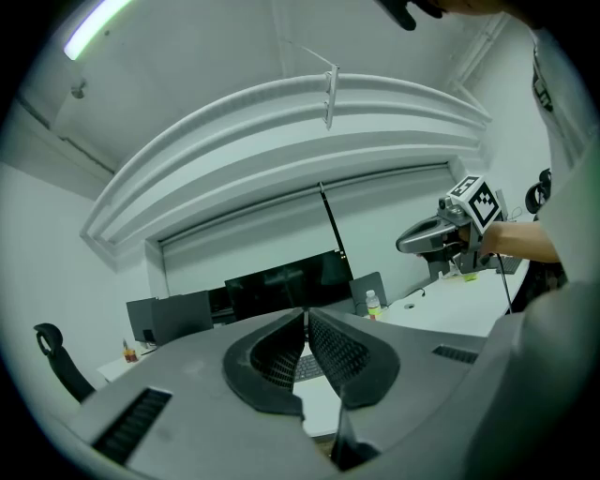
### What's the spatial distance between the spot at (387, 187) and the spot at (353, 120)?
Options: 67 centimeters | 243 centimeters | 127 centimeters | 462 centimeters
67 centimeters

### Tell me how far into the scene the spot at (387, 187) sits, measured from the camera.
Options: 118 centimeters | 187 centimeters
118 centimeters

### Between the spot at (353, 120) and the spot at (392, 234), how much farther out is the latter?
Options: 25 centimeters | 50 centimeters | 101 centimeters
25 centimeters

### Distance, the spot at (380, 209) to the spot at (219, 228)?
Options: 251 centimeters | 144 centimeters
144 centimeters

### Camera-to-spot at (219, 228) range?
Options: 62 centimeters | 220 centimeters | 117 centimeters | 33 centimeters
117 centimeters

### Report the point-to-point distance between the spot at (252, 175) and the spot at (312, 205).
Options: 26 centimeters | 55 centimeters | 6 centimeters | 13 centimeters
55 centimeters

